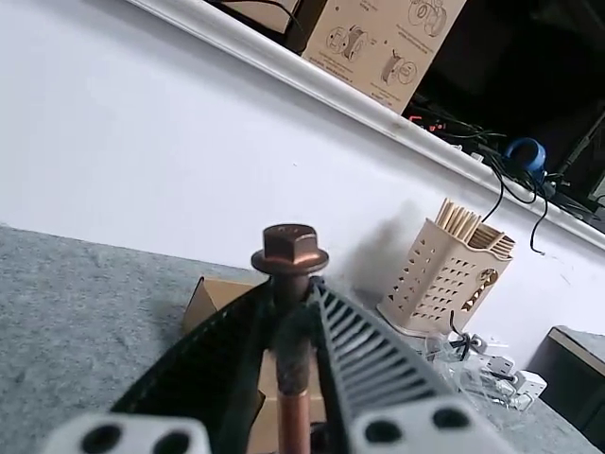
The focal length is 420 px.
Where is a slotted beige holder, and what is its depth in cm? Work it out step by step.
Pixel: (446, 276)
Endpoints: (415, 335), (466, 244)
Apparent span = √((466 − 415)² + (335 − 244)²) = 104 px
Actual span ≈ 15.2 cm
Depth = focal length × actual span / apparent span = 420 × 15.2 / 104 = 61.4 cm
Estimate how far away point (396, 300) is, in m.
0.619
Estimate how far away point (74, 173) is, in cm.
41.4
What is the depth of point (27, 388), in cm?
25.7
